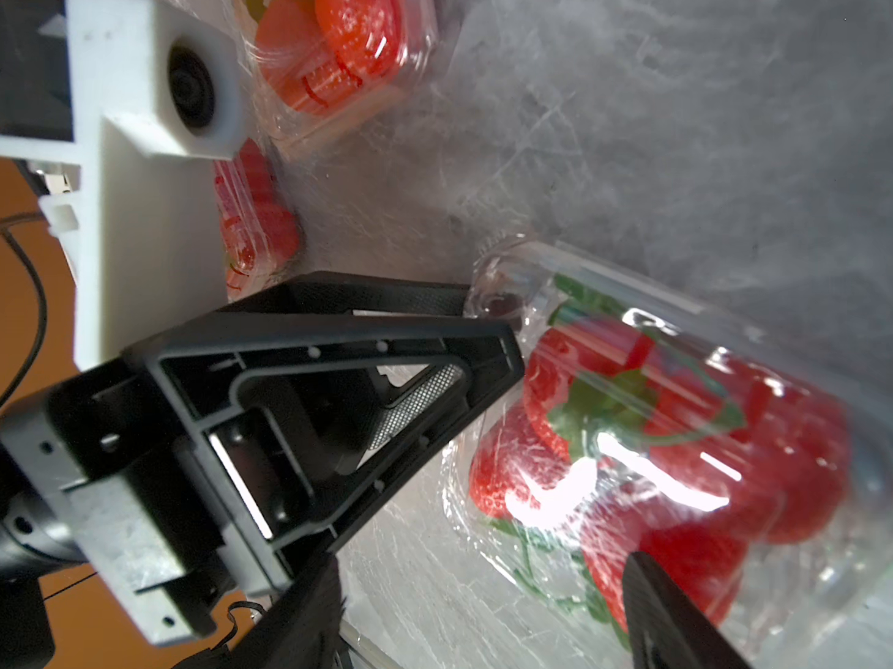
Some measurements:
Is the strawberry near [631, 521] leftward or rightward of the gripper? For the strawberry near [631, 521], it's right.
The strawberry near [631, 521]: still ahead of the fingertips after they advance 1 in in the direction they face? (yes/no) No.
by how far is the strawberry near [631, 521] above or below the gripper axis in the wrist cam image 0.1 in up in the wrist view.
